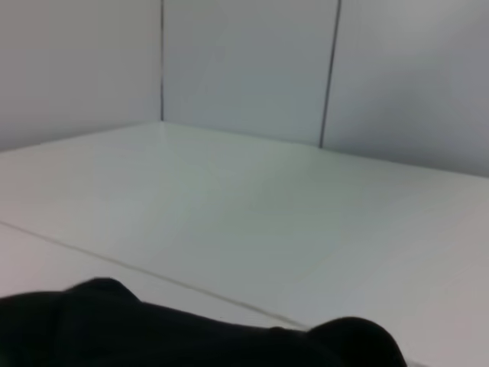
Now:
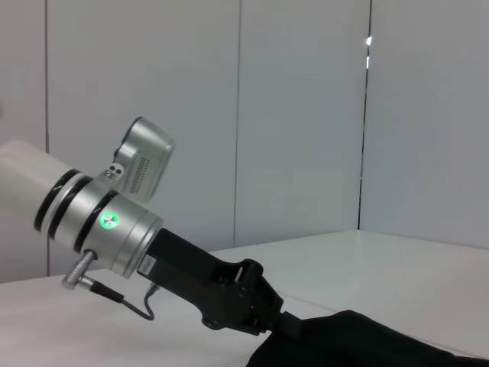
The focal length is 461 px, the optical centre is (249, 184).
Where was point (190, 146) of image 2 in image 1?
out of view
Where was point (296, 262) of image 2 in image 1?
[64, 172]
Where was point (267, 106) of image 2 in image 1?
out of view
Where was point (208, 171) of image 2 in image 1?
out of view
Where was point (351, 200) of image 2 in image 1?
[151, 86]
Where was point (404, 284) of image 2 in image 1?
[187, 195]
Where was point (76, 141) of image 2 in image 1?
out of view
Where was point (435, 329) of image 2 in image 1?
[199, 263]
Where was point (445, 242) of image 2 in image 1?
[248, 133]
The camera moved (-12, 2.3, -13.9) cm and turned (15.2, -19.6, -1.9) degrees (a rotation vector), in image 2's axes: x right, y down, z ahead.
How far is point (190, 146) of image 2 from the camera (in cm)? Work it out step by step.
Same point in image 1: out of view, so can't triangulate
Estimated depth: about 96.5 cm
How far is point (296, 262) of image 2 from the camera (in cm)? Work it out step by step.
Same point in image 1: (64, 172)
Lens distortion: small
With the camera's turn undone = (64, 172) rotated by (-15.2, 19.6, 1.9) degrees = (228, 291)
Shift in x = 228 - 296 = -68 px
Pixels from centre = 228 - 249 = -21 px
Depth = (focal length * move right - pixels from centre * move ahead) / shift = (461 * (-12) - (-21) * (-13.9)) / (-68) = (-5532 - 291.9) / (-68) = -5823.9 / (-68) = 85.6 cm
